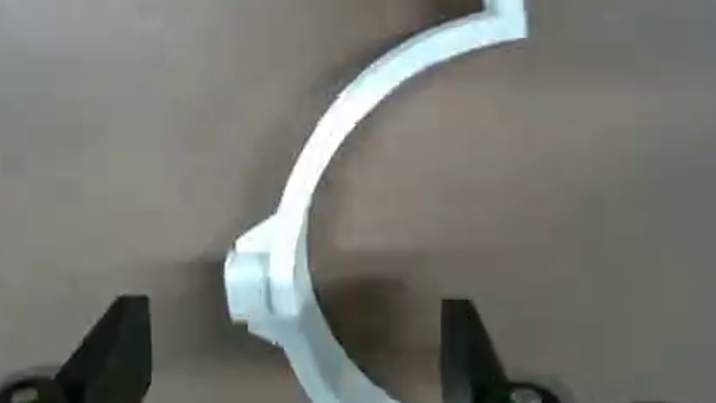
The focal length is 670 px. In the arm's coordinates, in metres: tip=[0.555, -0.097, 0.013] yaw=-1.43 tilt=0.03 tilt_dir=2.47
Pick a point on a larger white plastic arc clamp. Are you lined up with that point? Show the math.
Larger white plastic arc clamp: pixel (267, 276)
Spot straight below the gripper: (298, 322)
Gap right in the picture ≈ -0.008 m
Gap up in the picture ≈ 0.010 m
Picture right, in the arm's axes = (cos(yaw), sin(yaw)) = (cos(-1.43), sin(-1.43)) = (0.140, -0.990)
Picture up, in the arm's axes = (-sin(yaw), cos(yaw)) = (0.990, 0.140)
Move = gap right × picture right + gap up × picture up = -0.008 × (0.140, -0.990) + 0.010 × (0.990, 0.140) = (0.009, 0.009) m
Goal = tip + move = (0.555, -0.097) + (0.009, 0.009) = (0.564, -0.088) m
Length of the move = √(0.009² + 0.009²) = 0.013 m
Lined up (within 0.02 m)? 0.013 < 0.02, so yes
